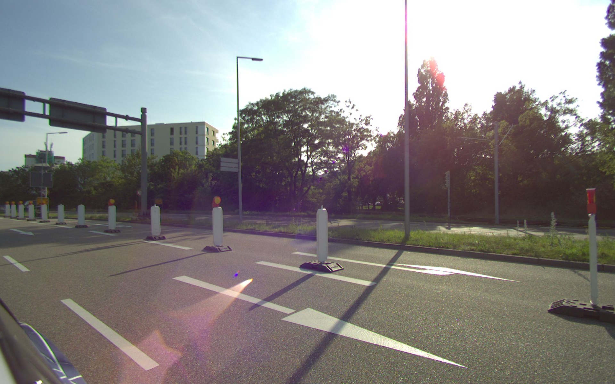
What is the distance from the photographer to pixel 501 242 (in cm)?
803

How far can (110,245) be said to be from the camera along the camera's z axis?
10.5 meters

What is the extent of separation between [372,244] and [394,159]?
1461 inches

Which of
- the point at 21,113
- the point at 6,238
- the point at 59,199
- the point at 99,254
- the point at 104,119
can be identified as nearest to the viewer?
the point at 99,254

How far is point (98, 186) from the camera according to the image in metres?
55.8

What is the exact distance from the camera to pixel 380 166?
154 ft

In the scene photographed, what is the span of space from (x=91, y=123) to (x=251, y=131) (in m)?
12.8

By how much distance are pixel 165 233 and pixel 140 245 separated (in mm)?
3693

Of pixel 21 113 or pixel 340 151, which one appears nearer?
pixel 21 113

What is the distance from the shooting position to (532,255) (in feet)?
22.0

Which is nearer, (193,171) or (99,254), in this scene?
(99,254)

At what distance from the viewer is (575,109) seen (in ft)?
88.5

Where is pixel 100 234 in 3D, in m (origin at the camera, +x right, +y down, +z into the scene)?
(-9.03, 1.89, 14.30)

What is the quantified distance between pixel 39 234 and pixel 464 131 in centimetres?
4261

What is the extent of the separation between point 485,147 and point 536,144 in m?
5.43

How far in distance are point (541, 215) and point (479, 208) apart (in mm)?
6452

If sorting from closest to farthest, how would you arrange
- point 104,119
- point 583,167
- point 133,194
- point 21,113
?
point 21,113, point 104,119, point 583,167, point 133,194

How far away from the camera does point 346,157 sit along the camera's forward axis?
3223cm

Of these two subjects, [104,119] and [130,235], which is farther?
[104,119]

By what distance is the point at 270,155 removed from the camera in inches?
1119

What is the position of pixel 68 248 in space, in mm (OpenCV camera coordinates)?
(-7368, 1760, 10043)

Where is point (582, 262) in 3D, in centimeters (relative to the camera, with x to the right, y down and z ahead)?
(532, 133, 609)

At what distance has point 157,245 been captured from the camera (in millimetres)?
10144
